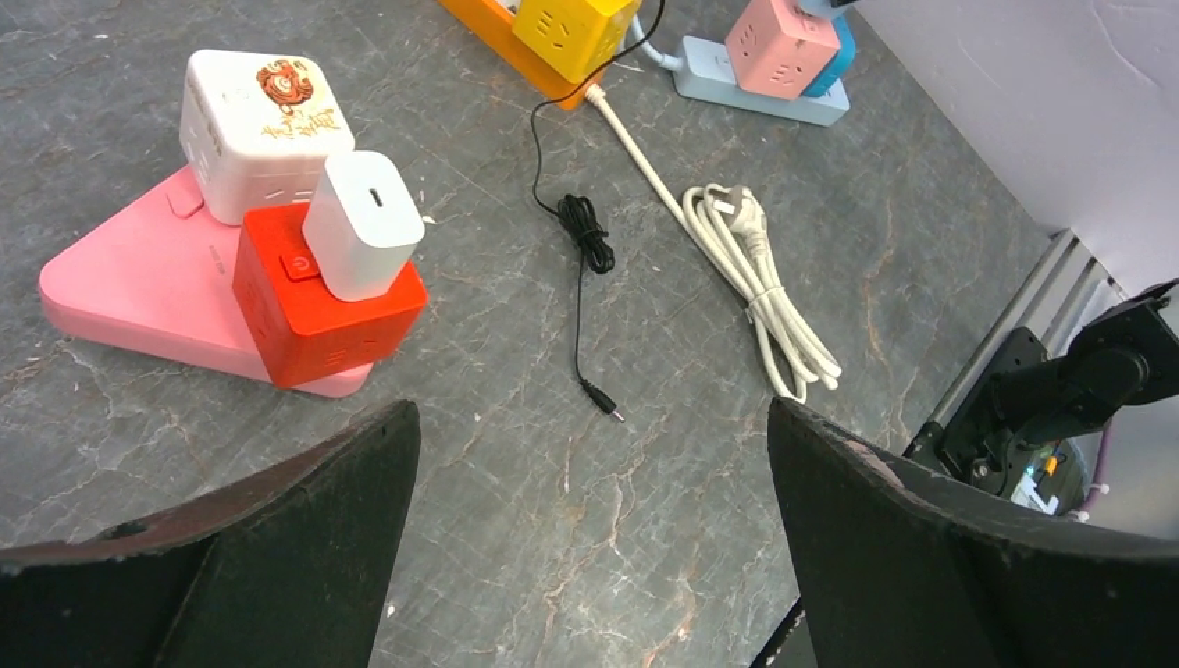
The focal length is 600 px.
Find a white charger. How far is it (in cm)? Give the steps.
Location: (362, 226)
Endpoints: (329, 156), (390, 287)
Span in pixels = √((390 - 329)² + (287 - 156)²) = 145 px
Physical span ≈ 5.3 cm
Depth = focal length · physical span / span in pixels = 600 · 5.3 / 145 = 21.9 cm
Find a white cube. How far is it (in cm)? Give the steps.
Location: (263, 125)
Endpoints: (184, 149), (334, 98)
Span in pixels = √((334 - 184)² + (149 - 98)²) = 158 px
Physical span ≈ 7.3 cm
Depth = focal length · physical span / span in pixels = 600 · 7.3 / 158 = 27.7 cm
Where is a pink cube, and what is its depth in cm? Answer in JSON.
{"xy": [783, 42], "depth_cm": 45.0}
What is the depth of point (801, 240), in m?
0.500
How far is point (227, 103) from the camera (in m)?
0.251
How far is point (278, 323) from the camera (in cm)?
23.7
